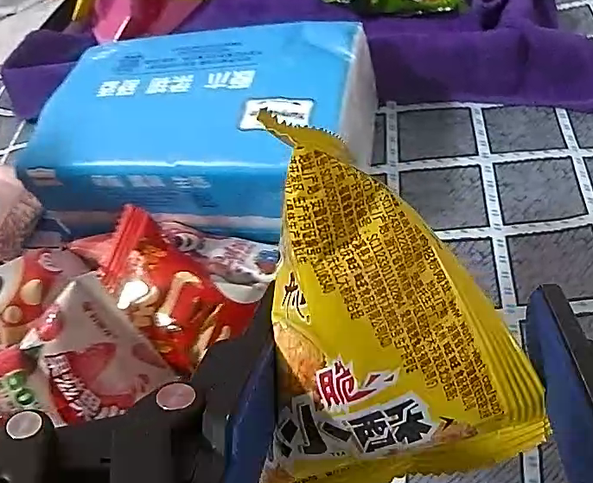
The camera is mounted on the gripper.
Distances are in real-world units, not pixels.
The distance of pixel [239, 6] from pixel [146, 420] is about 32.7 centimetres.
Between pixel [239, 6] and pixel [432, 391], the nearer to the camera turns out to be pixel [432, 391].
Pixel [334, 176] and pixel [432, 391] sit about 4.4 centimetres from each other.
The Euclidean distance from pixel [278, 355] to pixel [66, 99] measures 19.3 centimetres.
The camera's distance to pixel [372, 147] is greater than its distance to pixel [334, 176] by 14.6 centimetres.
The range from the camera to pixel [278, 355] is 9.9 centimetres.
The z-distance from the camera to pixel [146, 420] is 7.9 centimetres.
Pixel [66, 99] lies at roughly 23.4 centimetres from the camera.
